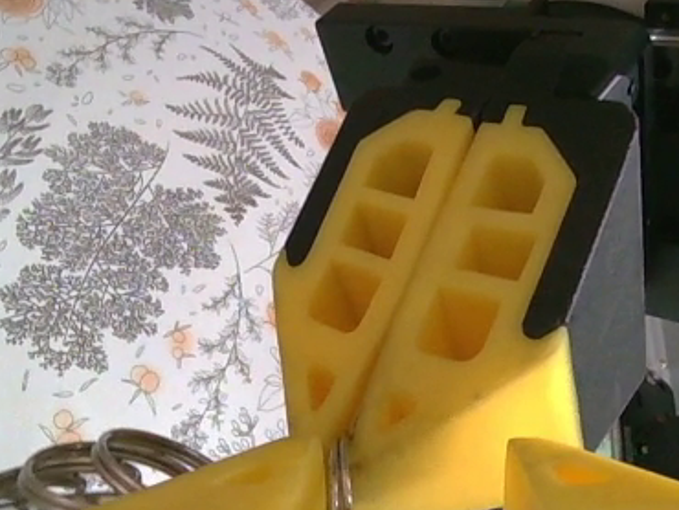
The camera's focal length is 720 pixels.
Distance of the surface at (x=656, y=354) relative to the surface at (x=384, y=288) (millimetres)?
Approx. 650 millimetres

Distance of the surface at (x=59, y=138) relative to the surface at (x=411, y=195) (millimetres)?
Approx. 322 millimetres

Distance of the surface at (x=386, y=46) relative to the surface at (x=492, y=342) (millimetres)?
Approx. 75 millimetres

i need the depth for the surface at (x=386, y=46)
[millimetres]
Approx. 147 millimetres

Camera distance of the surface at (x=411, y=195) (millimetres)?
Approx. 123 millimetres

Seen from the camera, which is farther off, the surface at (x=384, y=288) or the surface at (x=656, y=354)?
The surface at (x=656, y=354)

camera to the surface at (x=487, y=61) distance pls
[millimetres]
Approx. 133 millimetres

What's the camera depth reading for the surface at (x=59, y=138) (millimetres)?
Approx. 396 millimetres

